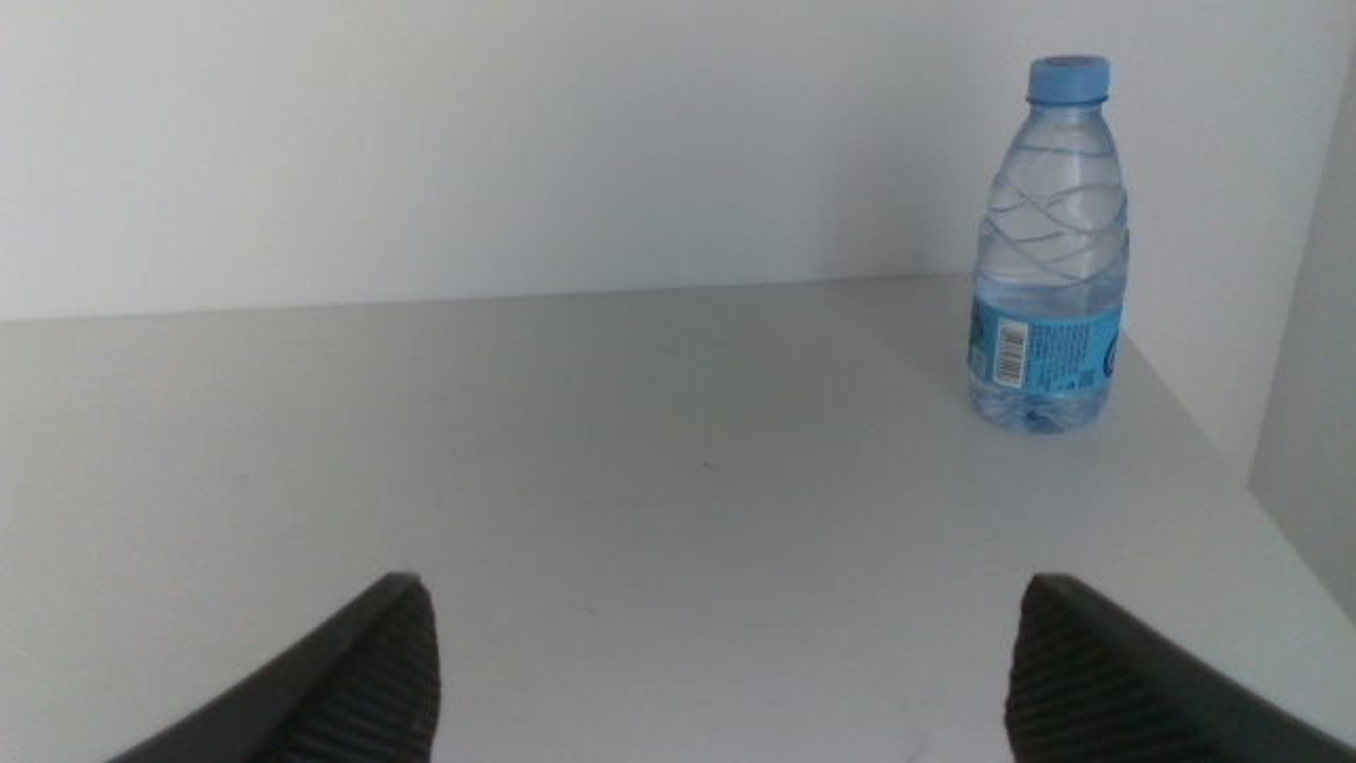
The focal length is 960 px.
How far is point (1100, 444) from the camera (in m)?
0.445
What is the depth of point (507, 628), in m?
0.360
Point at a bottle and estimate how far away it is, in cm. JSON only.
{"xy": [1051, 253], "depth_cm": 40.6}
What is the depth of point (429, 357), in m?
0.583
